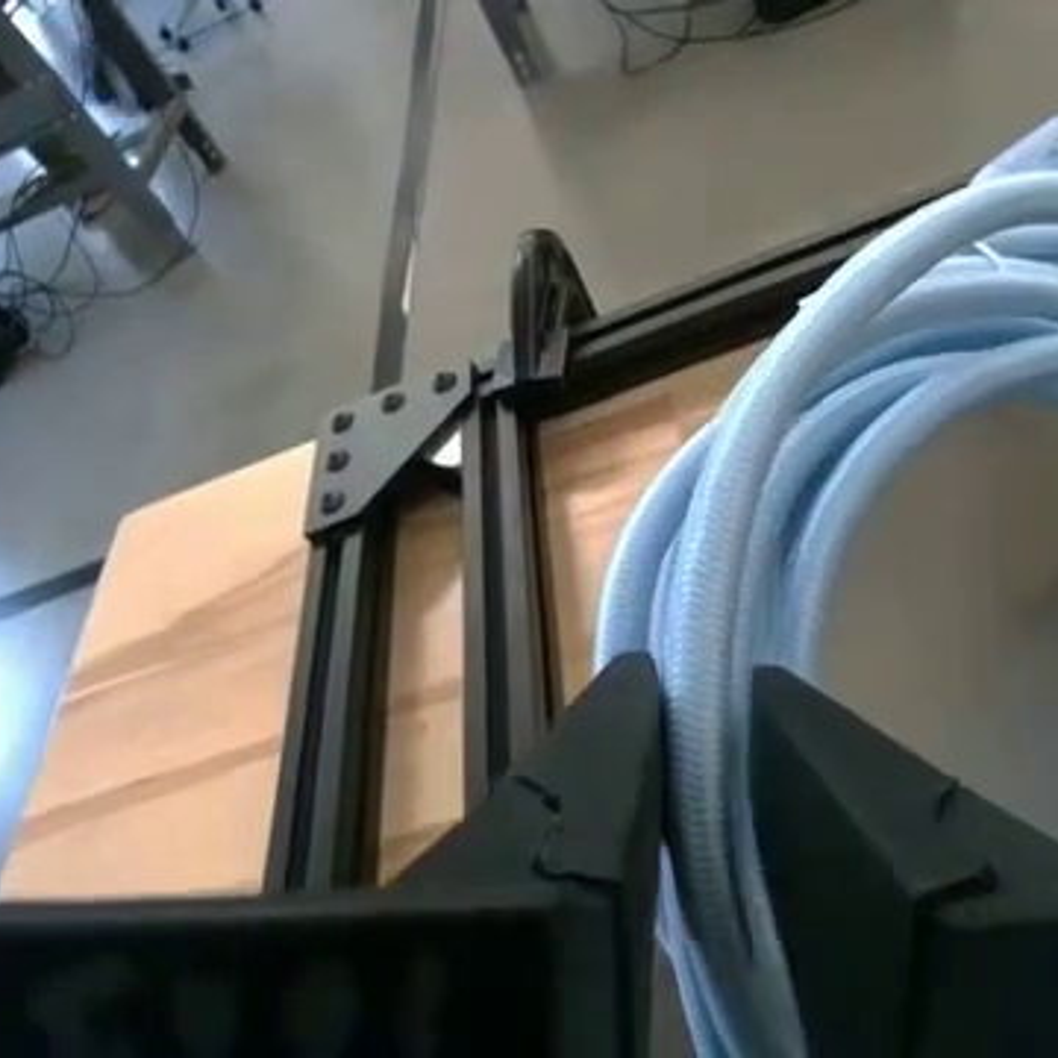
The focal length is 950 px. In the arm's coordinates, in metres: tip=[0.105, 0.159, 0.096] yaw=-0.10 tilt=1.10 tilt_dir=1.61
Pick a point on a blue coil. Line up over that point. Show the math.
Blue coil: at (703, 662)
Going straight down, the gripper lands at: (707, 704)
Error right in the image ≈ 0.001 m
Error up in the image ≈ 0.001 m
Image right, in the arm's axes = (cos(yaw), sin(yaw)) = (cos(-0.10), sin(-0.10)) = (0.995, -0.100)
Image up, in the arm's axes = (-sin(yaw), cos(yaw)) = (0.100, 0.995)
Move = error right × image right + error up × image up = 0.001 × (0.995, -0.100) + 0.001 × (0.100, 0.995) = (0.001, 0.001) m
Target = tip + move = (0.105, 0.159) + (0.001, 0.001) = (0.106, 0.160) m
Length of the move = √(0.001² + 0.001²) = 0.001 m
Lined up before moving (within 0.02 m)? 0.001 < 0.02, so yes
